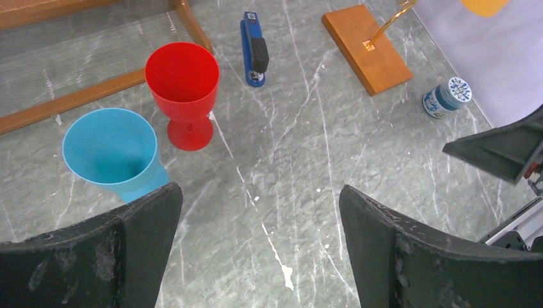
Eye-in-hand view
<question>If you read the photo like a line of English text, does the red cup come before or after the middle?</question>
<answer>before</answer>
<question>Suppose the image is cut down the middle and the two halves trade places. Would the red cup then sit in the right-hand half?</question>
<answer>yes</answer>
